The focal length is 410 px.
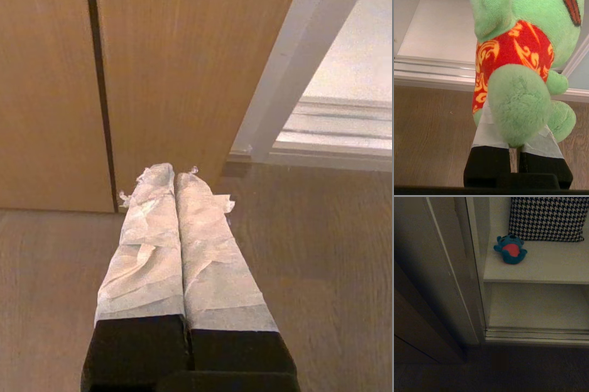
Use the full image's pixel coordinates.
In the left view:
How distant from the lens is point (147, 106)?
44.8cm

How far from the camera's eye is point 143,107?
0.450 meters

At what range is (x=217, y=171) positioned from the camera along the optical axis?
1.959 ft

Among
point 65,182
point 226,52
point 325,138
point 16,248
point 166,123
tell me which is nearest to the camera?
point 226,52

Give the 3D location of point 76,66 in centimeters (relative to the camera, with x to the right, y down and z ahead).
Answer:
(-11.6, -12.6, 38.5)

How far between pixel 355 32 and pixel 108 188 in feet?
2.070

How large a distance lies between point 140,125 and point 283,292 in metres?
0.422

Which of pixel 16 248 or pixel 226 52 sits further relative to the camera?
pixel 16 248

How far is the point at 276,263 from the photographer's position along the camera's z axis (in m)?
0.764

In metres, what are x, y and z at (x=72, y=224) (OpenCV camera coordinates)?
(-0.229, 0.052, 0.734)

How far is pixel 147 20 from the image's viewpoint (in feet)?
1.117

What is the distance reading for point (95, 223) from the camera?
2.434 ft

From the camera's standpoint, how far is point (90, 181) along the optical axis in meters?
0.617

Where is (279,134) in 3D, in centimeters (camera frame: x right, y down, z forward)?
(15.0, -11.6, 79.2)

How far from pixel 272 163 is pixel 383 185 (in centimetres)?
21.8

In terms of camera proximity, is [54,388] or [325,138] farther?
[325,138]

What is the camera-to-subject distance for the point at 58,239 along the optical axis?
0.719 metres

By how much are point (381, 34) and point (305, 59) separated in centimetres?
44.3

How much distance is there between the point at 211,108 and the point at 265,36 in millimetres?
111

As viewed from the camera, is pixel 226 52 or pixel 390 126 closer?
pixel 226 52

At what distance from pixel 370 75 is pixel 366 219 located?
0.935ft

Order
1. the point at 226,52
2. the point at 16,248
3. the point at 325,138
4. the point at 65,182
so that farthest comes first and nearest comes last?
the point at 325,138, the point at 16,248, the point at 65,182, the point at 226,52

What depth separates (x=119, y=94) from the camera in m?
0.429
